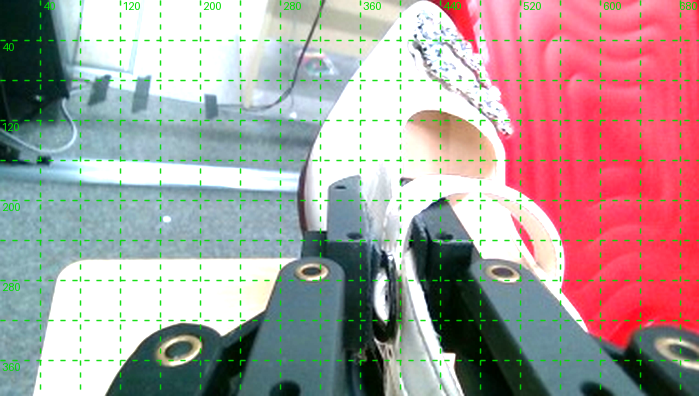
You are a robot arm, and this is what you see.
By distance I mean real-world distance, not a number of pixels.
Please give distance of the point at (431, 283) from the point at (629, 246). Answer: Around 0.25 m
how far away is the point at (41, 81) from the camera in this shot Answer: Around 1.22 m
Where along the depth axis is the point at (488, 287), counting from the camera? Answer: Around 0.07 m
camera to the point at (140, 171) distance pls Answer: Around 1.28 m
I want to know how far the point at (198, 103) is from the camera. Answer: Around 1.57 m
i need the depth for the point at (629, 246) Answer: Around 0.26 m
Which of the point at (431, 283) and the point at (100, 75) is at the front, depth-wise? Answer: The point at (431, 283)
